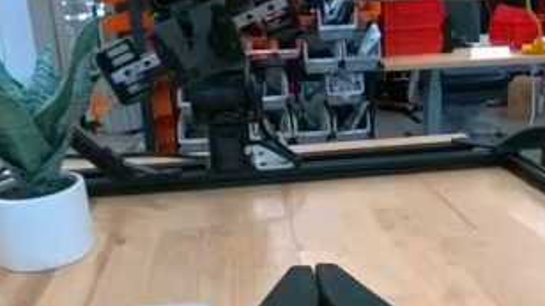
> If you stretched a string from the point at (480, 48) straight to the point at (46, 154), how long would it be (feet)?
~7.6 ft.
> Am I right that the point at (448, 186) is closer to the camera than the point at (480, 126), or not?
Yes.
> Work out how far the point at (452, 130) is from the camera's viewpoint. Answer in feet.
~10.2 ft.
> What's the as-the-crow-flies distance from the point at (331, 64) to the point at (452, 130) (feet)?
~4.0 ft.
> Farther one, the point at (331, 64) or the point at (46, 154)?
The point at (331, 64).
